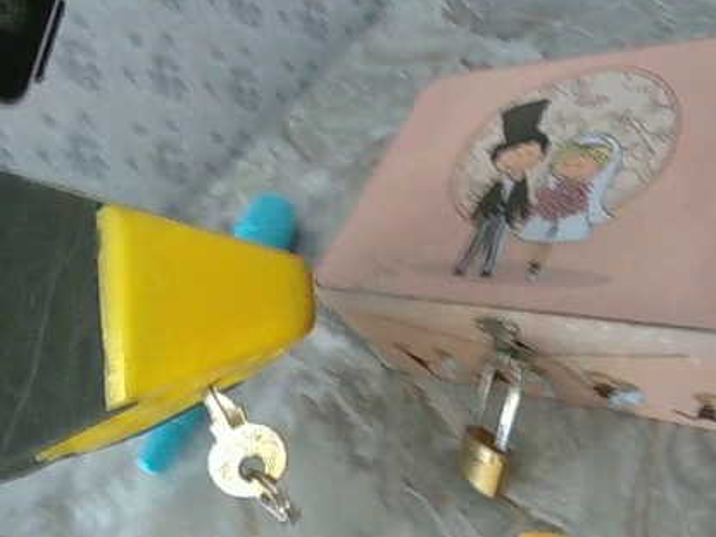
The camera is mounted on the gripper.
further back: the pink box seen at 670,228 or the key seen at 242,456:
pink box
the spot at pixel 563,480 / the key seen at 242,456 distance (centimetres):
23.8
Distance (the pink box seen at 670,228, the spot at pixel 404,82) (centimetres):
40.9
closer to camera (the spot at pixel 663,278 vs the spot at pixel 273,461):
spot at pixel 273,461
lens-to-spot at pixel 563,480 distance (centimetres):
32.3
farther item, the spot at pixel 311,308 vs the spot at pixel 404,82:
spot at pixel 404,82
